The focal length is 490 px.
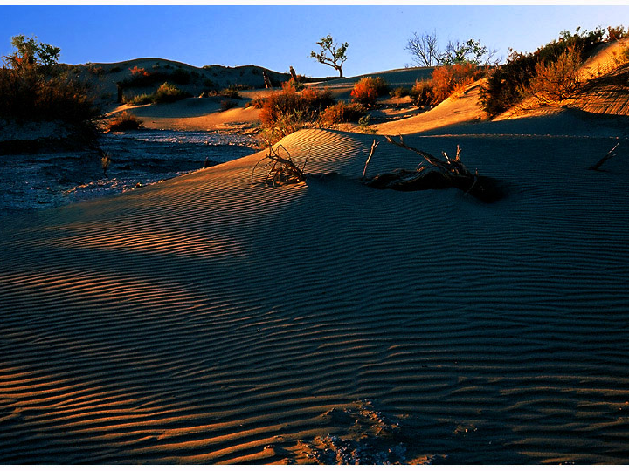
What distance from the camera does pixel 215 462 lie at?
8.95 ft

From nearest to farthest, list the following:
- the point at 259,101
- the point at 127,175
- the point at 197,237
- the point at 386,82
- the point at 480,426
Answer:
the point at 480,426 < the point at 197,237 < the point at 127,175 < the point at 259,101 < the point at 386,82

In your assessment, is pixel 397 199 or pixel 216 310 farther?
pixel 397 199

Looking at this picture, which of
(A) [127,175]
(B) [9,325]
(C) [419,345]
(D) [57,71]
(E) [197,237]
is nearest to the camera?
(C) [419,345]

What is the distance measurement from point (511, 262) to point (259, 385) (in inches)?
110

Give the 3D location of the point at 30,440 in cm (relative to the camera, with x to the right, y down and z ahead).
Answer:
(-173, 125, 299)

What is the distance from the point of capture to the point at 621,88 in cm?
1377

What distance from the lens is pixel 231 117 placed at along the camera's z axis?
26235 millimetres

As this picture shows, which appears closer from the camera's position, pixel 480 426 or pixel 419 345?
pixel 480 426

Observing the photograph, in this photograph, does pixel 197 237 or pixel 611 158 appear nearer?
pixel 197 237

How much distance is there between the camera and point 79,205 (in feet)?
27.8

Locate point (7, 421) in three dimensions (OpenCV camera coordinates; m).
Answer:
(-1.97, 1.20, 3.17)

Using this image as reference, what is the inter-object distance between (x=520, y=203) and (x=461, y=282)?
7.82ft

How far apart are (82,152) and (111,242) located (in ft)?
29.1

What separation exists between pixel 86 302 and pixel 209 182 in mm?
3986

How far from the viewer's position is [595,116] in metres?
13.4

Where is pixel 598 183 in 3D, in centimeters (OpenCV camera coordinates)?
(398, -73, 685)

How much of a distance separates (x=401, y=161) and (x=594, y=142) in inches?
154

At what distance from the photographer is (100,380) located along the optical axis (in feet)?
11.5

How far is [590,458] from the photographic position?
260 cm

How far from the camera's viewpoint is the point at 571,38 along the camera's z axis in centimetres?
1878

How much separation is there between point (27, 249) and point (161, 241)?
5.70 ft

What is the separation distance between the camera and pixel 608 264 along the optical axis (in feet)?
15.3
